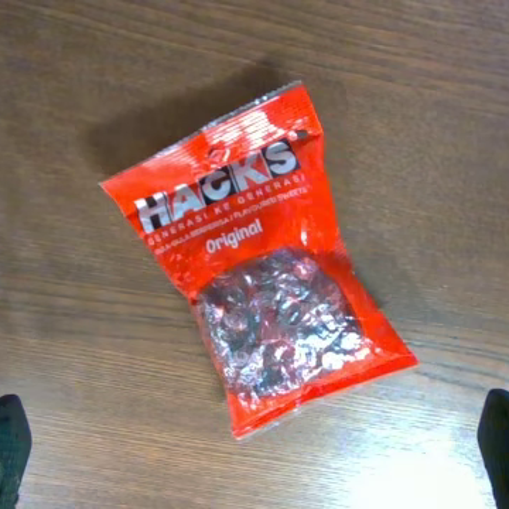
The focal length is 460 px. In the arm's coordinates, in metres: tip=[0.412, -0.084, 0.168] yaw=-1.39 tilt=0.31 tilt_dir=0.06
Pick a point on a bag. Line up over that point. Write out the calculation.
Bag: at (259, 314)
Going straight down, the gripper lands at: (244, 281)
Offset right in the image ≈ 0.008 m
Offset up in the image ≈ -0.018 m
Image right, in the arm's axes = (cos(yaw), sin(yaw)) = (cos(-1.39), sin(-1.39)) = (0.180, -0.984)
Image up, in the arm's axes = (-sin(yaw), cos(yaw)) = (0.984, 0.180)
Move = offset right × image right + offset up × image up = 0.008 × (0.180, -0.984) + (-0.018) × (0.984, 0.180) = (-0.016, -0.011) m
Goal = tip + move = (0.412, -0.084) + (-0.016, -0.011) = (0.396, -0.095) m
Distance to move = √((-0.016)² + (-0.011)²) = 0.019 m
Already lined up (within 0.02 m)? 0.019 < 0.02, so yes
